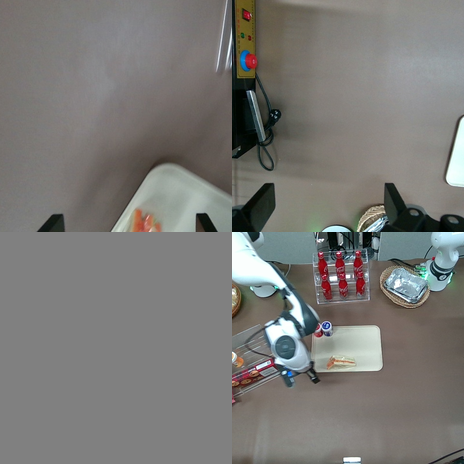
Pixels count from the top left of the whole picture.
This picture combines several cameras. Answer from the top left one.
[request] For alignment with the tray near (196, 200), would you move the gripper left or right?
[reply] right
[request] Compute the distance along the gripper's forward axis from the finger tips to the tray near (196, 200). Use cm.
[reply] 16.5
